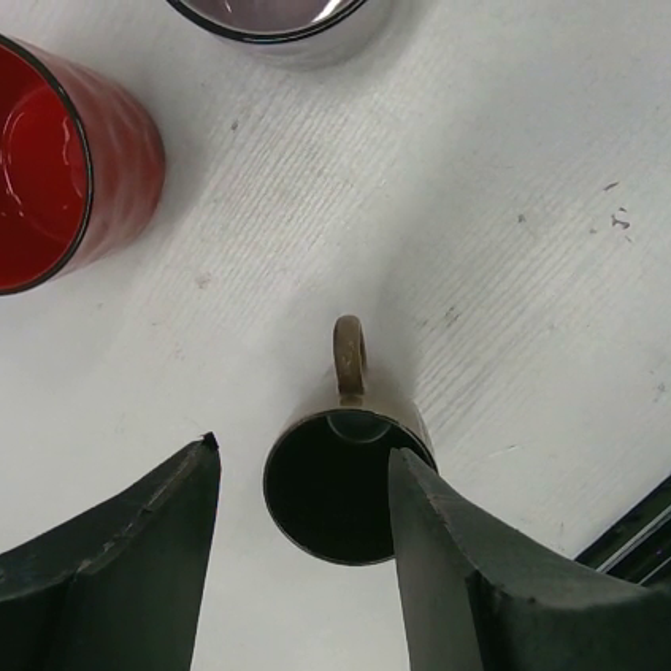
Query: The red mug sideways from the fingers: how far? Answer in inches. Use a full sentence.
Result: The left/right gap between the gripper fingers and the red mug measures 6 inches left.
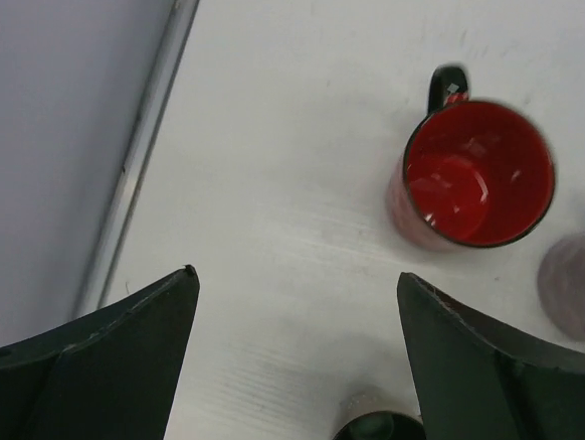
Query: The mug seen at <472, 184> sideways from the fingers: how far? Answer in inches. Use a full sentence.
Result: The left/right gap between the gripper fingers and the mug seen at <472, 184> measures 5 inches right.
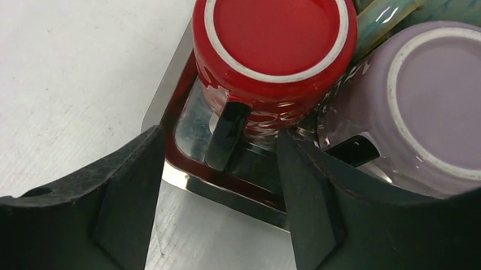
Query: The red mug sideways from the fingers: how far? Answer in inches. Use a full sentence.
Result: The left/right gap between the gripper fingers and the red mug measures 1 inch right.
